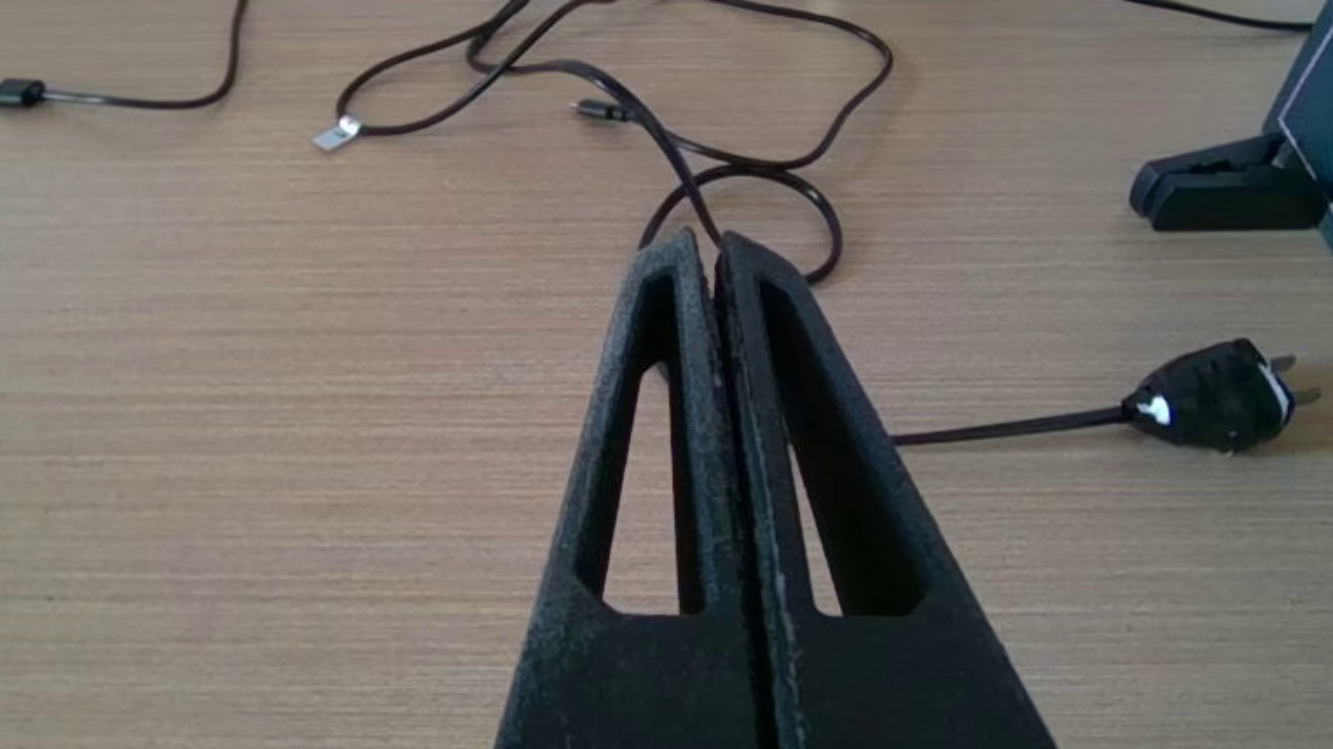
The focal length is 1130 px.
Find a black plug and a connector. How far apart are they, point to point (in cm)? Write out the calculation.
Black plug: pixel (1211, 402), depth ≈ 34.4 cm
Connector: pixel (16, 91), depth ≈ 46.7 cm
Difference across the image ≈ 44.7 cm
Depth difference = 46.7 - 34.4 = 12.3 cm
Distance = √(difference across the image² + depth difference²) = √(44.7² + 12.3²) = 46.4 cm
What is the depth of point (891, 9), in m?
0.511
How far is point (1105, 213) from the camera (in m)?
0.420
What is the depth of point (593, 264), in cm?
40.2
